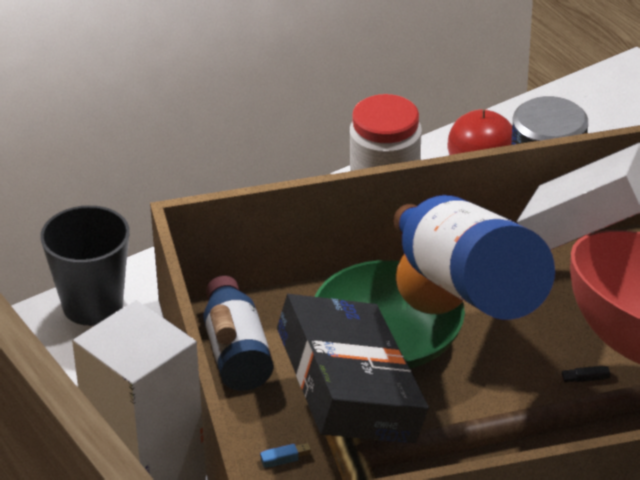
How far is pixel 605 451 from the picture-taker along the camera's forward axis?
5.491ft

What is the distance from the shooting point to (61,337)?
6.414ft

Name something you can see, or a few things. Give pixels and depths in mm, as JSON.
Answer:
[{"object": "plug", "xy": [284, 454], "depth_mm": 1815}, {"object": "cup", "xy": [87, 261], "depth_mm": 1900}]

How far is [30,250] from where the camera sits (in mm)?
2243

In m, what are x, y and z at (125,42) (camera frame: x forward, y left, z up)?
(2.159, 0.202, 0.205)

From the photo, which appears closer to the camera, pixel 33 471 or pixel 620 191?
pixel 33 471

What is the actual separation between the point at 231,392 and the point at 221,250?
5.80 inches

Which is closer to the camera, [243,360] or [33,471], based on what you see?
[33,471]

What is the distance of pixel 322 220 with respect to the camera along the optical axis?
6.452 ft

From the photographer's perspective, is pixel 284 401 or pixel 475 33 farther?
pixel 475 33

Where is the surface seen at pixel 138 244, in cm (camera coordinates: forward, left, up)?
(233.0, 20.4, -0.5)

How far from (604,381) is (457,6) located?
661 millimetres

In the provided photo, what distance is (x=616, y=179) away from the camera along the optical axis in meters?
1.79

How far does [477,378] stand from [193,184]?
0.55 metres

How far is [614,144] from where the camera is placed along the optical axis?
6.541 feet

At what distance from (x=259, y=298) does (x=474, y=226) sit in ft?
1.20

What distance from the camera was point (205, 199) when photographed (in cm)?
192.0

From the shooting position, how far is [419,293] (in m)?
1.89
